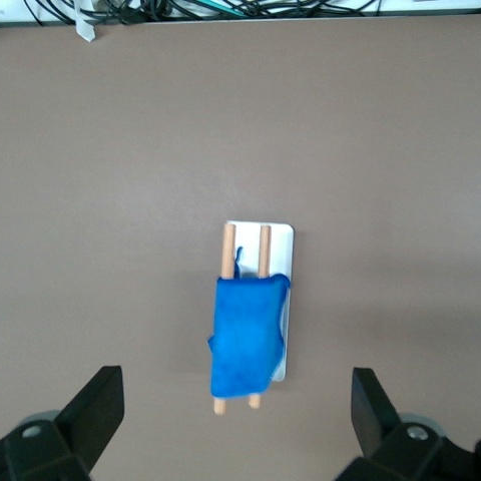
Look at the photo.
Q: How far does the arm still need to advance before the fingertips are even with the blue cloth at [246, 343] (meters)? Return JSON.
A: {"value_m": 0.316}
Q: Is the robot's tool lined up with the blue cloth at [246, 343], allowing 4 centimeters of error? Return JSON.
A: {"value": false}
